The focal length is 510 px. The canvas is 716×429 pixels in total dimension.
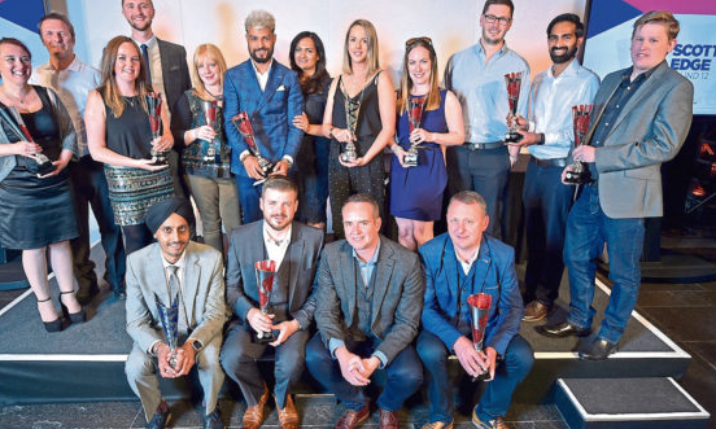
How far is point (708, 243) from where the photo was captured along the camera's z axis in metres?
5.69

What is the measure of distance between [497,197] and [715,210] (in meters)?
4.36

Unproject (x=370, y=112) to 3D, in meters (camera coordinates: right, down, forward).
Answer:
(0.08, -0.65, 3.21)

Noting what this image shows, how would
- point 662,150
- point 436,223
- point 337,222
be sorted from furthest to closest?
point 436,223, point 337,222, point 662,150

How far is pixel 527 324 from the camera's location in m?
3.23

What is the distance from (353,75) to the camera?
3239 millimetres

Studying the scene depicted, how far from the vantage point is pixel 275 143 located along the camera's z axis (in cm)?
329

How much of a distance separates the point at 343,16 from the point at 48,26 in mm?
2522

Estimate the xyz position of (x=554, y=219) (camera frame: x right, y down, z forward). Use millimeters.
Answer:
(1222, 33, 3184)

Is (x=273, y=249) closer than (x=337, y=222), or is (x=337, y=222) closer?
(x=273, y=249)

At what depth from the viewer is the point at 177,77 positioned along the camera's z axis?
11.8ft

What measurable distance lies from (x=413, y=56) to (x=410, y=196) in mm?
855

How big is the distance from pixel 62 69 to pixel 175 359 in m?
2.22

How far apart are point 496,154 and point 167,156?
215 centimetres

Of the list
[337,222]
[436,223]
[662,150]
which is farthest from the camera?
[436,223]

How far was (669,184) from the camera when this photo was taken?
19.2 feet

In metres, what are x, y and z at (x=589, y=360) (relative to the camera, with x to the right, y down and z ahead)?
(1.31, 0.83, 2.88)

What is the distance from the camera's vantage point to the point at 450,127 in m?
3.18

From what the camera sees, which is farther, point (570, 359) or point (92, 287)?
point (92, 287)

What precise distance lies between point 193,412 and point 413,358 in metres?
1.31

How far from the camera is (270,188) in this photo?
2.64m

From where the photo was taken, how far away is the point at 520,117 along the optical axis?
9.97ft
